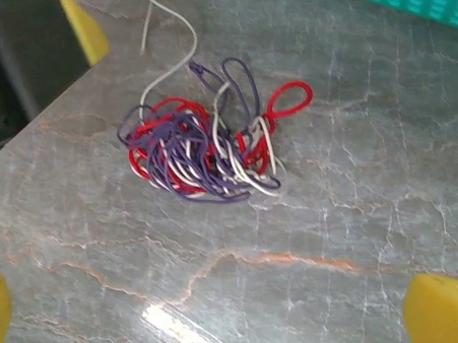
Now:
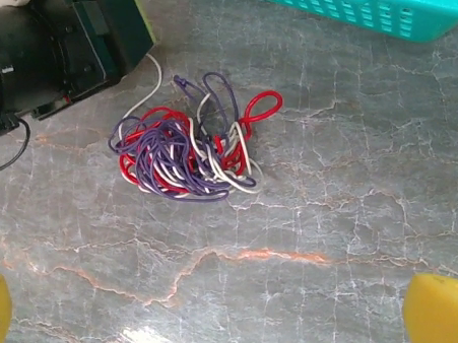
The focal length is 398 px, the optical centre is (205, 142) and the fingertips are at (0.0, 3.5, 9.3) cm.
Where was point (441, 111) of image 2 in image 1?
out of view
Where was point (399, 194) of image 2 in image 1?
[438, 199]
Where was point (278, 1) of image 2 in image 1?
out of view
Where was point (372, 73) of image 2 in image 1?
[412, 63]
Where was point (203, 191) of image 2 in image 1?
[221, 191]
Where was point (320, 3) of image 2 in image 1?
out of view
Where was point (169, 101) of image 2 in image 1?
[182, 88]
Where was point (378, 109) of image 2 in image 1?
[418, 103]
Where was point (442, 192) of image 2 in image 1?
out of view
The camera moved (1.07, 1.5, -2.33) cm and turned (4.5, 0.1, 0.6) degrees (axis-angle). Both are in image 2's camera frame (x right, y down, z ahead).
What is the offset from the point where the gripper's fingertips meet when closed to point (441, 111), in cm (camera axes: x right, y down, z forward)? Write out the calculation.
Same point in image 1: out of view, so can't triangulate
Depth by eye ≈ 22.7 cm
Right of the camera = (x − centre x) × depth / focal length = (441 − 205) × 22.7 / 398 = 13.5 cm
Down from the camera = (y − centre y) × depth / focal length = (111 − 142) × 22.7 / 398 = -1.8 cm
Offset = (right, down, depth) − fingertips = (13.5, -1.8, 22.7) − (0.0, 3.5, 9.3) = (13.5, -5.3, 13.4) cm
Between the fingers? no
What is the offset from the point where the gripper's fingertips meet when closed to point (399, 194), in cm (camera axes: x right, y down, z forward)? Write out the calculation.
Same point in image 1: (438, 199)
Lens distortion: small
Corrected for the turn = (438, 199) rotated by (-4.5, -0.1, -0.6) degrees = (441, 229)
Shift in x = 441 − 399 = 42 px
Pixels from centre = 441 − 205 = 236 px
Depth = (focal length × move right − pixels from centre × move ahead) / shift = (398 × 1.07 − 236 × (-2.33)) / 42 = (425.86 − (-549.88)) / 42 = 975.74 / 42 = 23.2 cm
Right of the camera = (x − centre x) × depth / focal length = (399 − 205) × 23.2 / 398 = 11.3 cm
Down from the camera = (y − centre y) × depth / focal length = (194 − 142) × 23.2 / 398 = 3.0 cm
Offset = (right, down, depth) − fingertips = (11.3, 3.0, 23.2) − (0.0, 3.5, 9.3) = (11.3, -0.5, 13.9) cm
Between the fingers? no
